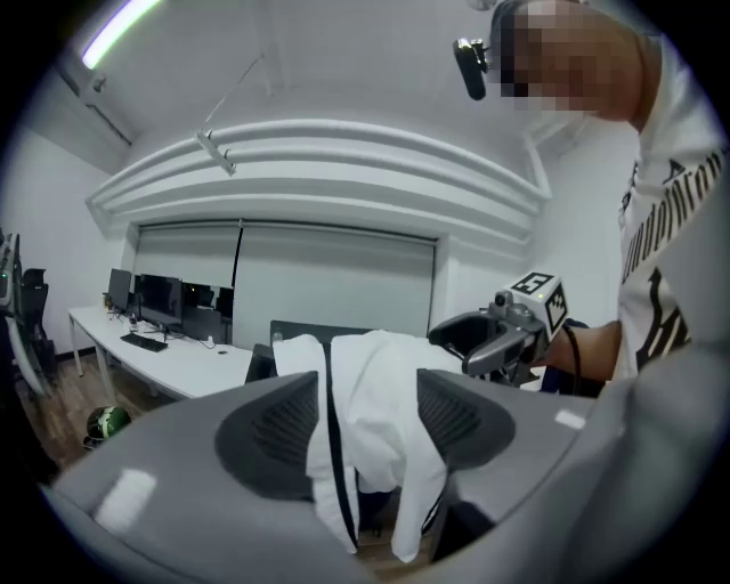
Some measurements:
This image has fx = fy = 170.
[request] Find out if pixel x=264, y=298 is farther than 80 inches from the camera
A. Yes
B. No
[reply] B
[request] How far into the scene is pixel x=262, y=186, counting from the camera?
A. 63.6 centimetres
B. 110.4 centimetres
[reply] B
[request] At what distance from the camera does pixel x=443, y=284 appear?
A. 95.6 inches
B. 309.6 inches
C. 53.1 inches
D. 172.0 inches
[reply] C
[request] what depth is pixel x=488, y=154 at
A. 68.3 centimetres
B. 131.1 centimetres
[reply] B
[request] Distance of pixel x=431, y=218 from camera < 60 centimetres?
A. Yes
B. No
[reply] B
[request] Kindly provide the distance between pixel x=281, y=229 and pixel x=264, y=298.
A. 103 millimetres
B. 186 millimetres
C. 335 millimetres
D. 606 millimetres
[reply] D
